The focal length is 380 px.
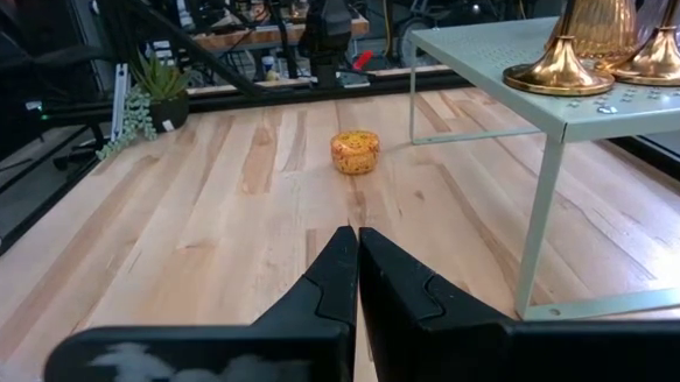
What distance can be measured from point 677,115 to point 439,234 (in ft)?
0.654

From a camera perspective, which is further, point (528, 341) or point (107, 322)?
point (107, 322)

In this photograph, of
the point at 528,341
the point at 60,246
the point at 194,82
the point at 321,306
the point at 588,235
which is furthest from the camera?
the point at 194,82

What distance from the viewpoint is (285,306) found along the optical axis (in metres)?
0.064

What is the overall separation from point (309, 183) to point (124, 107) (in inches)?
14.98

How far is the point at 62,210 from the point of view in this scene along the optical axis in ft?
1.478

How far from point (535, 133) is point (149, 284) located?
520 mm

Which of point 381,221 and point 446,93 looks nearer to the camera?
point 381,221

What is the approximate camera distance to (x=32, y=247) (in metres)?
0.389

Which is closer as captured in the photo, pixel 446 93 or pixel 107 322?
pixel 107 322

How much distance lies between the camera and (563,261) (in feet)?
1.070

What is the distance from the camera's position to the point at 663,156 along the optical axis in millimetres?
433

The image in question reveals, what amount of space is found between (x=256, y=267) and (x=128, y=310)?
0.358 feet

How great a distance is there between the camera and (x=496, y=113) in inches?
24.41

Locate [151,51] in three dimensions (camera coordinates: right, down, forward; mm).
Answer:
(-343, -253, 670)

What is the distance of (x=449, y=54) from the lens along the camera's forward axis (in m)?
0.355

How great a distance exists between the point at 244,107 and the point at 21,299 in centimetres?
50.4

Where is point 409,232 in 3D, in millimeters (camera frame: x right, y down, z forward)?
(68, 40, 373)

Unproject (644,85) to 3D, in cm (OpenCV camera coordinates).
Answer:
(19.1, -6.6, 24.3)

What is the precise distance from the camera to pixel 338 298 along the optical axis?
2.61 inches

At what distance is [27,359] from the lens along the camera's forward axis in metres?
0.272

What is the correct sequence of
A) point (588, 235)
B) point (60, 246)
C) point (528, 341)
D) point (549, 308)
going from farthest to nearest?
point (60, 246), point (588, 235), point (549, 308), point (528, 341)

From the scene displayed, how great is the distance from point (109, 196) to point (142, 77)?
0.260 m
